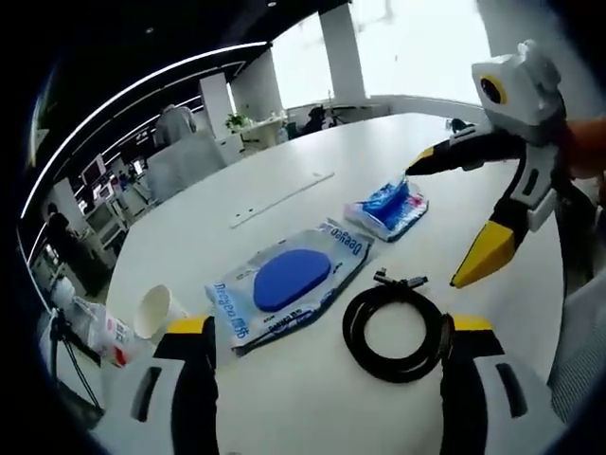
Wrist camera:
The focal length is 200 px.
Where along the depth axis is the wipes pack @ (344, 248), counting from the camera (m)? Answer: approximately 0.271 meters
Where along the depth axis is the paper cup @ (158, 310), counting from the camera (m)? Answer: approximately 0.151 meters
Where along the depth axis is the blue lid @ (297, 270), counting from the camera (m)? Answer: approximately 0.254 meters
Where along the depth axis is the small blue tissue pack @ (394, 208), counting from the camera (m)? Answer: approximately 0.322 meters
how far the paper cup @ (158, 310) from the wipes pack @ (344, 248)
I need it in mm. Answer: approximately 248 millimeters
